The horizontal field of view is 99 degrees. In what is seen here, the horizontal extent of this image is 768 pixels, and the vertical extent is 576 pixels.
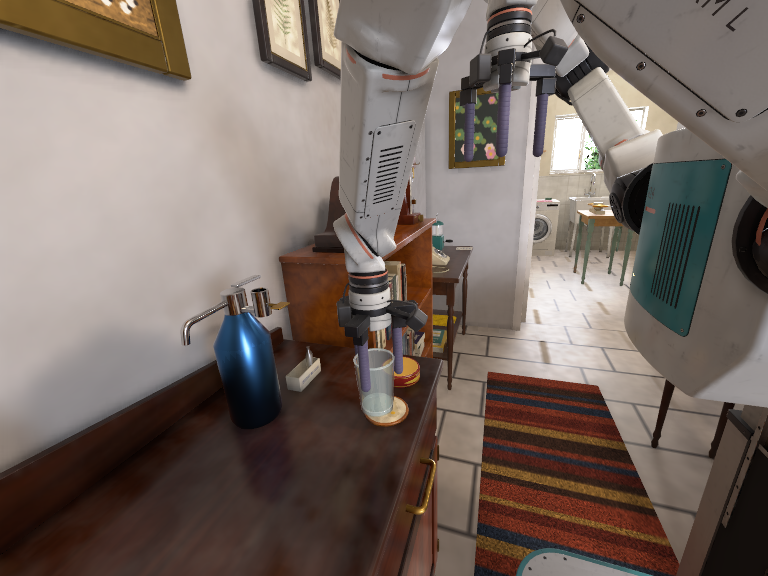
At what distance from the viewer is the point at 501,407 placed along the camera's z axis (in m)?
1.91

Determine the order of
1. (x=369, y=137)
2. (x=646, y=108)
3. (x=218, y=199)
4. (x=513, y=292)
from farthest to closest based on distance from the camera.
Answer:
(x=646, y=108) > (x=513, y=292) > (x=218, y=199) > (x=369, y=137)

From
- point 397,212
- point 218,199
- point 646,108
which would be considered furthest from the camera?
point 646,108

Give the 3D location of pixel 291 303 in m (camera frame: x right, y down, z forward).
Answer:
(-0.283, 0.047, 1.001)

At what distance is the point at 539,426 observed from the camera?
1.75m

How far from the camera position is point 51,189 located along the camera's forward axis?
471mm

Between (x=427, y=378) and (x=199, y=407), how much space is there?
50.0cm

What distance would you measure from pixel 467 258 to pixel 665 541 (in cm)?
159.2

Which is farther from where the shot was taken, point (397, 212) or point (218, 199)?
point (218, 199)

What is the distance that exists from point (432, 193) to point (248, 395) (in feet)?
7.93

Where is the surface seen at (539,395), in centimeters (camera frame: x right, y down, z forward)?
(94.5, 65.3, 198.9)

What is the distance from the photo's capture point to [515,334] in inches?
108.78

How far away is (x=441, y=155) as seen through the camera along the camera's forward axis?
259.8cm

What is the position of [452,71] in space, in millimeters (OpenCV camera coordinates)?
(501, -1584, 2395)

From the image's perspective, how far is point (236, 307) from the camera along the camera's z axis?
22.79 inches

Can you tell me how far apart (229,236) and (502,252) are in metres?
2.32

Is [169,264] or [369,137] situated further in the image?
[169,264]

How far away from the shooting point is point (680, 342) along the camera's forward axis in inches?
15.15

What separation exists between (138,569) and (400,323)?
0.46 metres

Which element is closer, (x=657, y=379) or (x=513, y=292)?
(x=657, y=379)

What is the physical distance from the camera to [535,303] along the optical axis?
3389 millimetres

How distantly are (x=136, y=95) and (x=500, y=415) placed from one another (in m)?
1.98

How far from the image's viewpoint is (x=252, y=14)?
81.3cm
